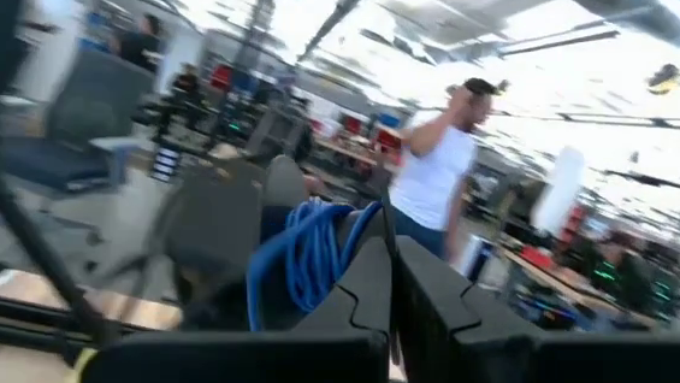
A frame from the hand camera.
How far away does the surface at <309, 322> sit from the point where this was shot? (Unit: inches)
2.4

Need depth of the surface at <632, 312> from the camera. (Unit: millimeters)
2726

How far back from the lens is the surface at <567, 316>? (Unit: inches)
112.0

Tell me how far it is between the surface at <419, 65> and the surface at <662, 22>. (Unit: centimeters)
291.9

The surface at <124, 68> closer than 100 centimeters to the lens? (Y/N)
N.

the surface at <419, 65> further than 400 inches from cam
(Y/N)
N.

